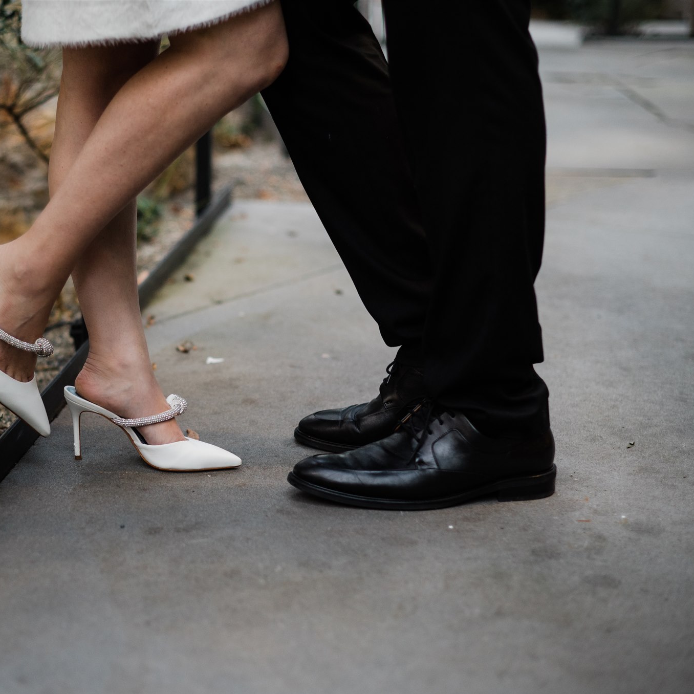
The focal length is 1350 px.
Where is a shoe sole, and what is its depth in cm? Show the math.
Position in the image: (498, 489)
Edges: (295, 486), (553, 489)
Size in the image = √((553 − 295)² + (489 − 486)²) = 258 px
Actual size ≈ 29.0 cm
Depth = focal length × actual size / size in the image = 1350 × 29.0 / 258 = 151.7 cm
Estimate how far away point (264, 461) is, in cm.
162.4
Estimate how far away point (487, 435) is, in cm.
150.4
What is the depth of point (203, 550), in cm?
140.3
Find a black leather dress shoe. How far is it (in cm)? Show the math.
Position in the image: (431, 467)
Edges: (289, 475), (553, 458)
Size in the image = √((553 − 289)² + (475 − 458)²) = 265 px
Actual size ≈ 29.5 cm
Depth = focal length × actual size / size in the image = 1350 × 29.5 / 265 = 150.3 cm
